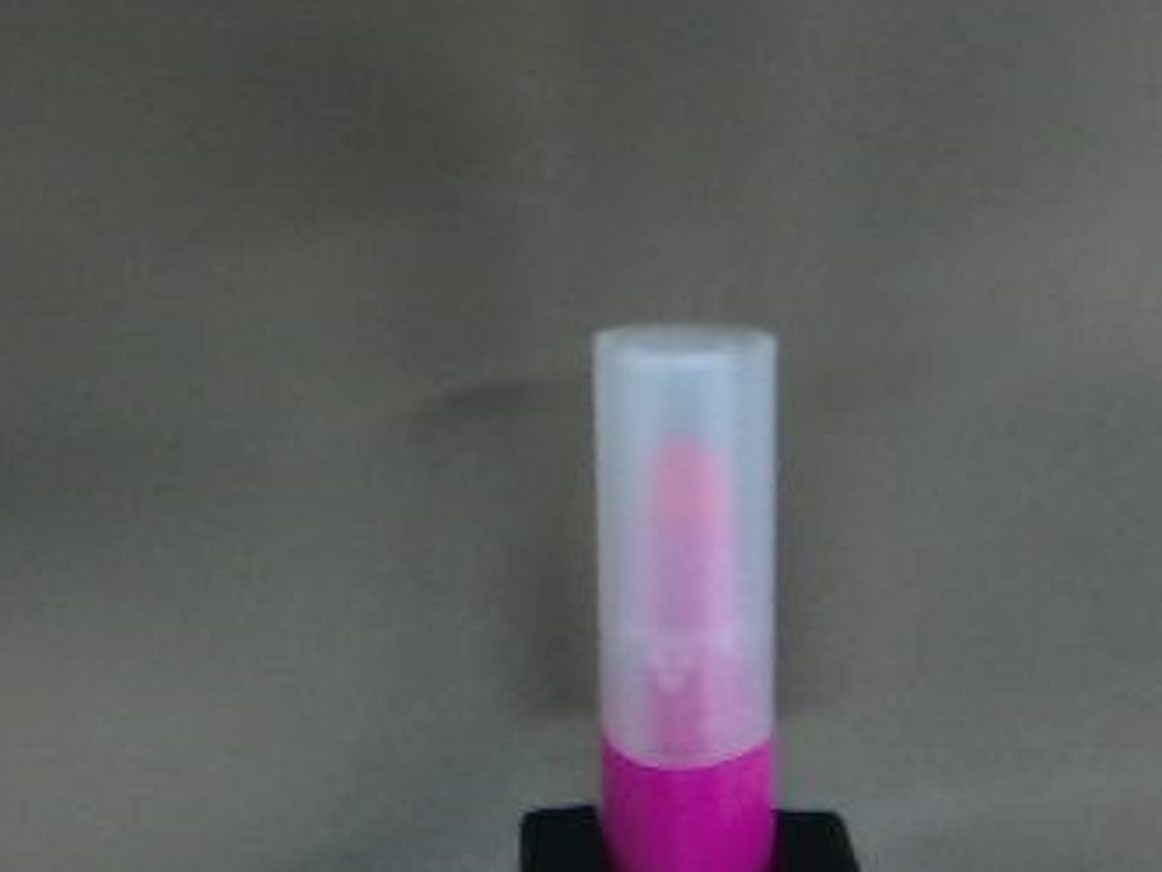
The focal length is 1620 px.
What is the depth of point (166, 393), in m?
0.157
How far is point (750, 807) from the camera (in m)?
0.146
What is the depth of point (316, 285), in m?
0.154
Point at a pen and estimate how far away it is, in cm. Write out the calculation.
Location: (680, 393)
Edges: (603, 744), (768, 744)
Size in the image = 768 - 603 = 165 px
Actual size ~ 1.5 cm
Distance from the camera = focal length * actual size / size in the image = 1620 * 1.5 / 165 = 14.7 cm
